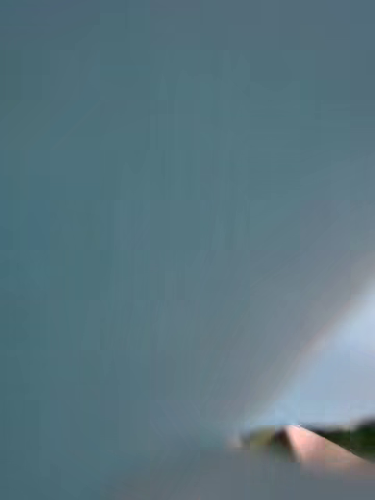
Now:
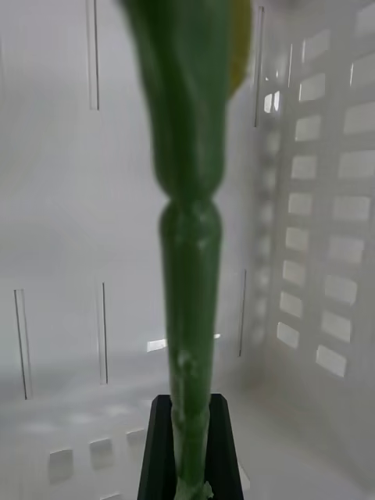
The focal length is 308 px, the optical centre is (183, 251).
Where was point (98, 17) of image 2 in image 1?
out of view
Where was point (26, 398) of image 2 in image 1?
out of view
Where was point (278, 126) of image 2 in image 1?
out of view
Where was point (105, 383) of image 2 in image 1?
out of view
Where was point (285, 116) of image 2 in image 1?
out of view
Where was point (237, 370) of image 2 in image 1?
out of view
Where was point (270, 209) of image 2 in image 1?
out of view
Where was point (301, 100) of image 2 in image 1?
out of view
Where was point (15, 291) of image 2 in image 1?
out of view
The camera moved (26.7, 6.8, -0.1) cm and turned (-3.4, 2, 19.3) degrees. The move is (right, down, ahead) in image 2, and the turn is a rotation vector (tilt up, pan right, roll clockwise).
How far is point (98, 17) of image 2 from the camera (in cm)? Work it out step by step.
Same point in image 1: out of view, so can't triangulate
Estimated depth ≈ 16.6 cm
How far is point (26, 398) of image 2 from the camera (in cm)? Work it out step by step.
Same point in image 1: out of view, so can't triangulate
Estimated depth ≈ 19.4 cm
